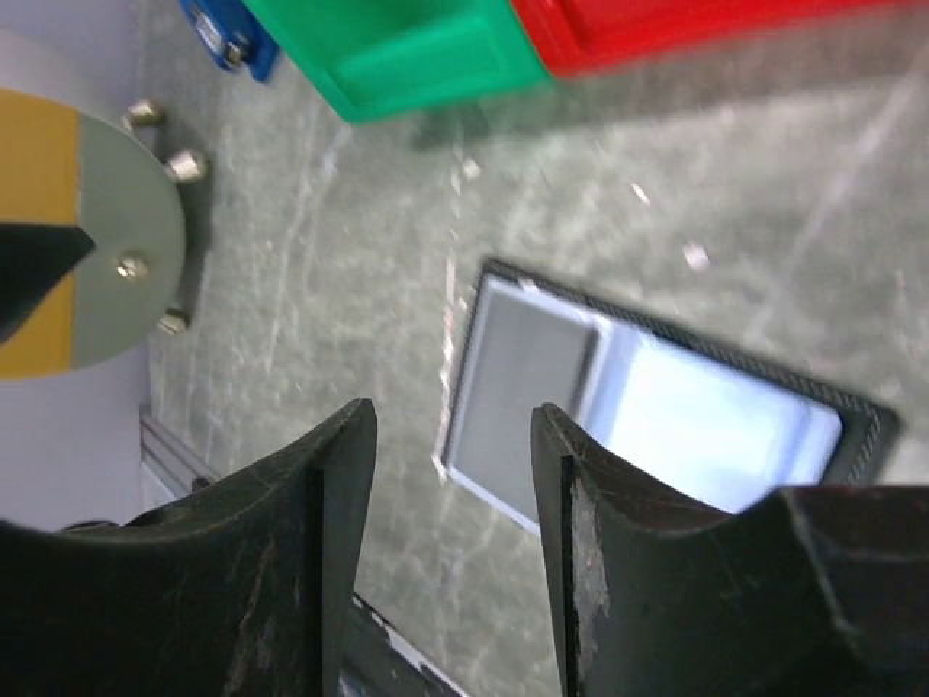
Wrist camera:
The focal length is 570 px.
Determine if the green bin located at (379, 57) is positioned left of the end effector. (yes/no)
Yes

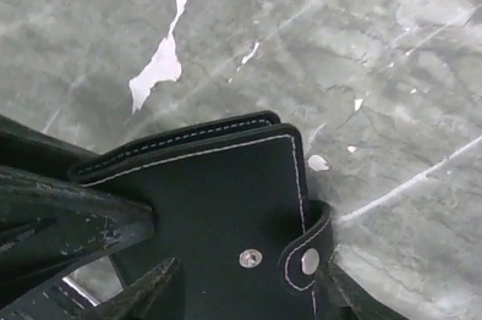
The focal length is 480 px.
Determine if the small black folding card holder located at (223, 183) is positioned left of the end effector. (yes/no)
Yes

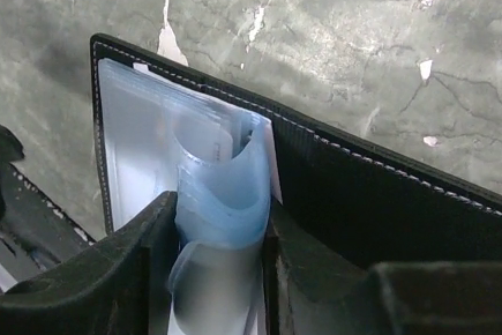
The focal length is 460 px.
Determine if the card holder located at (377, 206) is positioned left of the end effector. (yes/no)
No

